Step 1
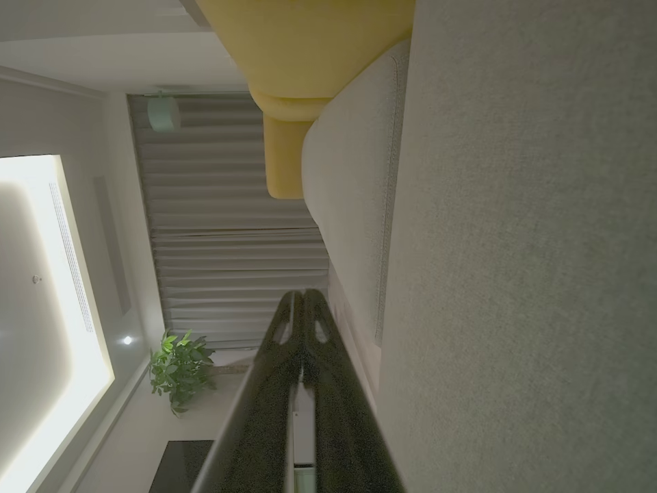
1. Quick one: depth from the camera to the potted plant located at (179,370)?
The depth is 10.4 ft.
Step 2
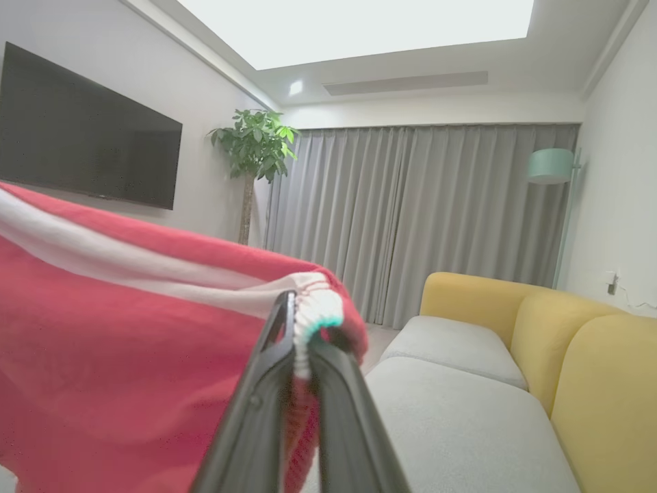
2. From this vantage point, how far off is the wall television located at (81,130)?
Looks like 6.7 ft.
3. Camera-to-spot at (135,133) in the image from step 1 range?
Close to 11.0 ft.
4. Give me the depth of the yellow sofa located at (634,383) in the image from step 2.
Estimated at 2.2 ft.
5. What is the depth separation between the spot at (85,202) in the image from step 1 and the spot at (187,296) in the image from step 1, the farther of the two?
I'd say 3.1 ft.
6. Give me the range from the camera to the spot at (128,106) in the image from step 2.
7.6 ft or so.
